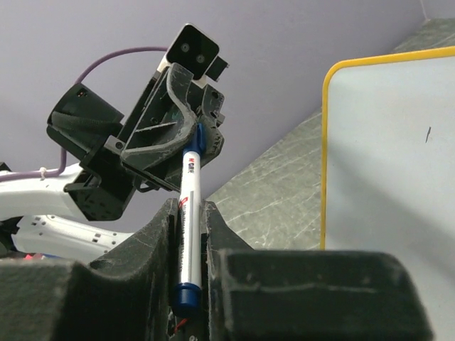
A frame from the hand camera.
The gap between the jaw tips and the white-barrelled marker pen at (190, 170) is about 23 mm.
